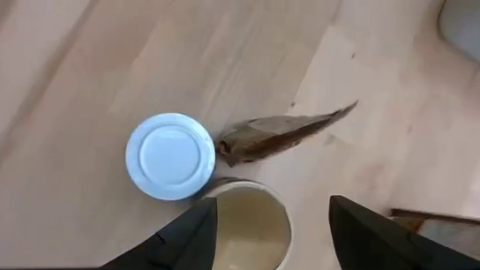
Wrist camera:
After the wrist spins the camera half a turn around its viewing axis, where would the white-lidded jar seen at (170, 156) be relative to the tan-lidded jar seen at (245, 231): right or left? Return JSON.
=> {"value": "right"}
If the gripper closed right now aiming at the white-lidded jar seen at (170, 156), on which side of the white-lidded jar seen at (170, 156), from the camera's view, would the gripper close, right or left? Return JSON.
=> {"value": "right"}
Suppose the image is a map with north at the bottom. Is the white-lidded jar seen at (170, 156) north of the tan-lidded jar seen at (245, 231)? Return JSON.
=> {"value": "no"}
